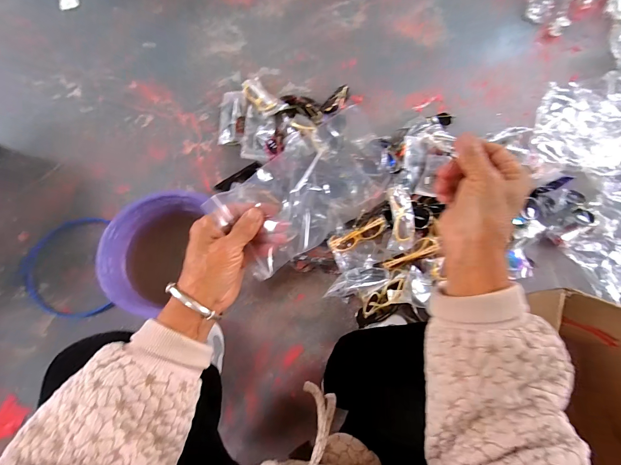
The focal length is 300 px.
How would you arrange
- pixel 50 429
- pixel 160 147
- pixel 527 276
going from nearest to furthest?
pixel 50 429 → pixel 527 276 → pixel 160 147

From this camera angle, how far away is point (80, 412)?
0.713 ft

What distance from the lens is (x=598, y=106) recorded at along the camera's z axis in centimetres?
92.8

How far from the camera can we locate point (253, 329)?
724 mm

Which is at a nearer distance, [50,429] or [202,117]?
[50,429]

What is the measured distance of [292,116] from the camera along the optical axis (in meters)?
0.927

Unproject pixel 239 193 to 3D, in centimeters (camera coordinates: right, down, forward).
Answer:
(-18.6, -10.3, 78.8)

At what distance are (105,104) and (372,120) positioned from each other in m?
0.815

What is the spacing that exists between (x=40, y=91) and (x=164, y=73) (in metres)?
0.359

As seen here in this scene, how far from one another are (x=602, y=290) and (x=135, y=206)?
46.49 inches

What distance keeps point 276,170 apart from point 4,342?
0.747 metres

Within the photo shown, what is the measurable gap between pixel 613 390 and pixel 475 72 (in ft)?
3.264

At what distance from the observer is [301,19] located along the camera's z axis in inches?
43.10

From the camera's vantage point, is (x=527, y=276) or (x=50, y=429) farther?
(x=527, y=276)

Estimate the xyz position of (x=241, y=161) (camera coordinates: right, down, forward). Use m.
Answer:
(-0.200, -0.207, 0.872)

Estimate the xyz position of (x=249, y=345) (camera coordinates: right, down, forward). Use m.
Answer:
(-0.145, 0.268, 0.712)

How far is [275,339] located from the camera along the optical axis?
2.377ft

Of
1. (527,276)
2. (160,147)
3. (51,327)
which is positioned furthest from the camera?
(160,147)

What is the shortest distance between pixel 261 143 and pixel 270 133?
0.045 m

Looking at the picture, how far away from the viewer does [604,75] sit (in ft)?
3.300

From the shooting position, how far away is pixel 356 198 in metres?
0.774

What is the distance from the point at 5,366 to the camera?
66.2cm

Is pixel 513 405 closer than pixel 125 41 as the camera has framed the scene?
Yes
